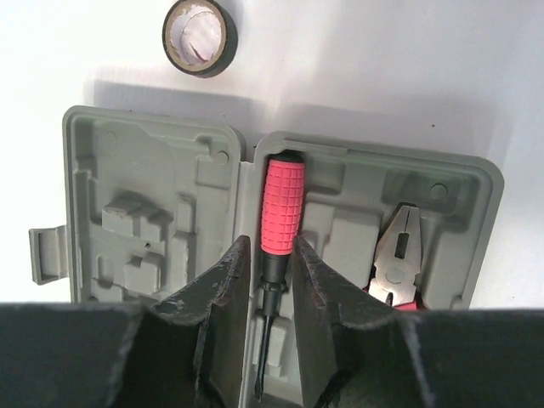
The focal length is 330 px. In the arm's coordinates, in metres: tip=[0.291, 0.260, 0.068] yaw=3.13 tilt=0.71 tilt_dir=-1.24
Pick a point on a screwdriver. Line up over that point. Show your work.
Screwdriver: pixel (284, 186)
Going straight down, the gripper lands at: (288, 220)
Offset right in the picture ~ -0.002 m
Offset up in the picture ~ 0.019 m
Picture right, in the arm's axes = (cos(yaw), sin(yaw)) = (cos(3.13), sin(3.13)) = (-1.000, 0.012)
Picture up, in the arm's axes = (-sin(yaw), cos(yaw)) = (-0.012, -1.000)
Move = offset right * picture right + offset up * picture up = -0.002 * (-1.000, 0.012) + 0.019 * (-0.012, -1.000) = (0.002, -0.019) m
Goal = tip + move = (0.291, 0.260) + (0.002, -0.019) = (0.293, 0.241) m
Distance to move = sqrt(0.002**2 + (-0.019)**2) = 0.019 m
Lined up before the move (within 0.02 m)? 0.019 < 0.02, so yes
